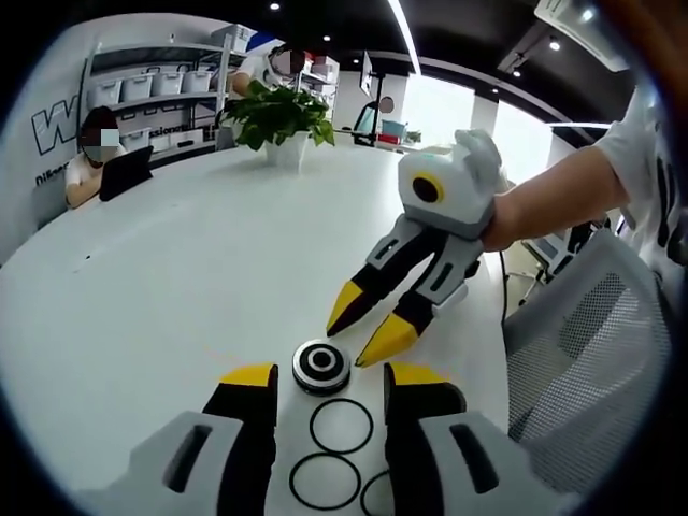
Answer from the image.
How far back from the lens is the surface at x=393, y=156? 132.5 cm
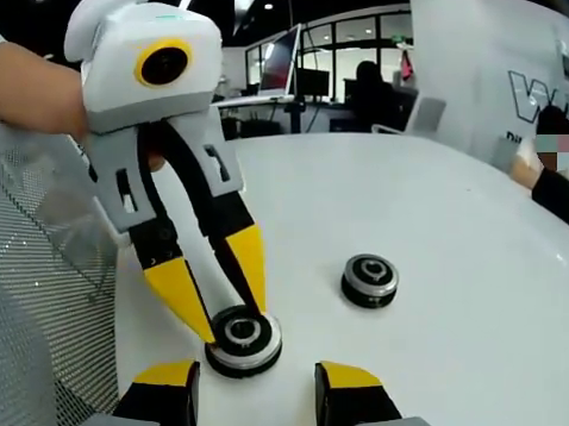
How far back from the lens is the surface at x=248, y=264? 12.9 cm
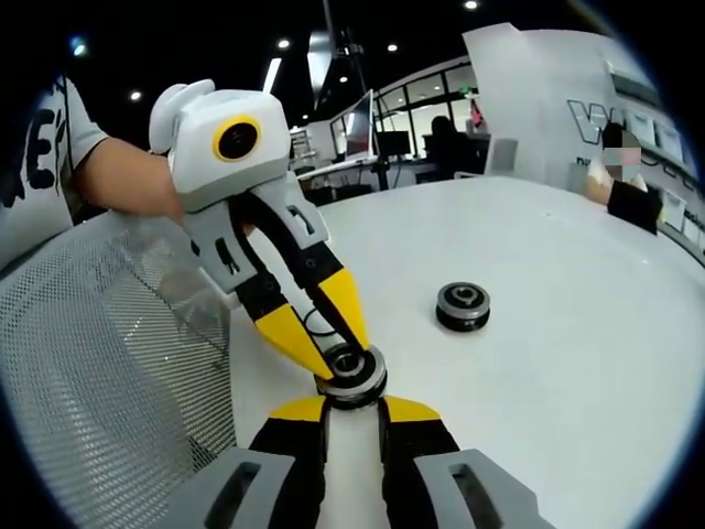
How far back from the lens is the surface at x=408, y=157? 248.3 cm
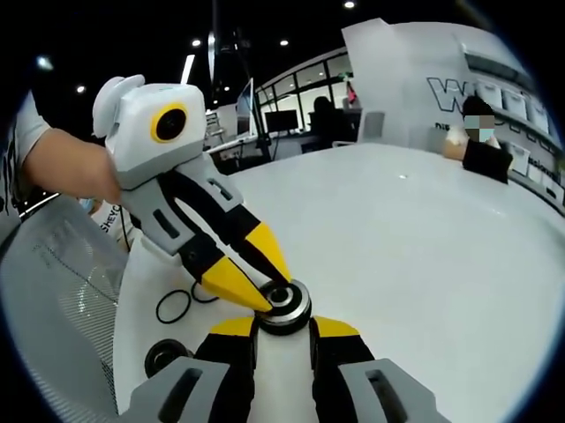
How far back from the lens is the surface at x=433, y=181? 33.4 cm
